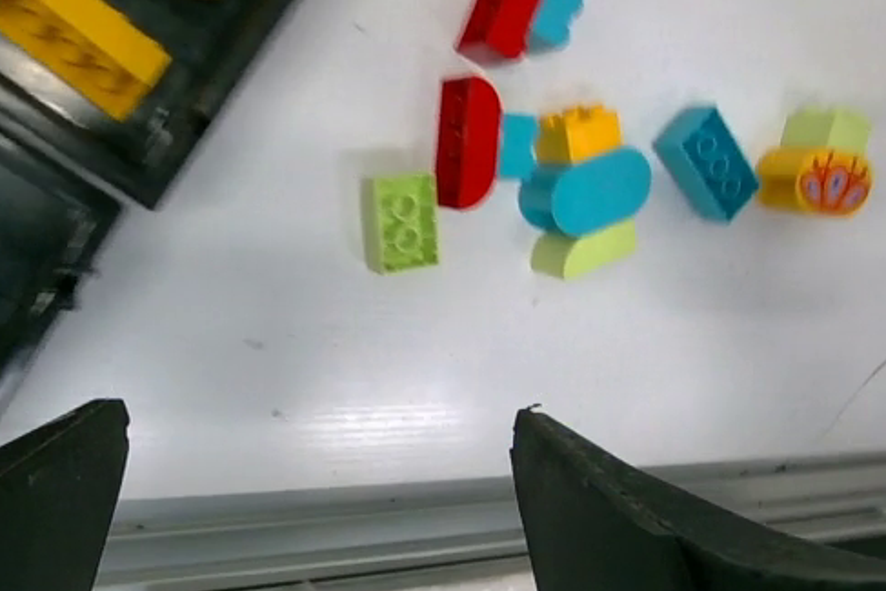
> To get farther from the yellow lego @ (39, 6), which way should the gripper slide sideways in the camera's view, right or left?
Right
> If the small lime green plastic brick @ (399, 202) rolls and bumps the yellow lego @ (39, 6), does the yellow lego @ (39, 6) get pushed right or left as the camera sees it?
Left
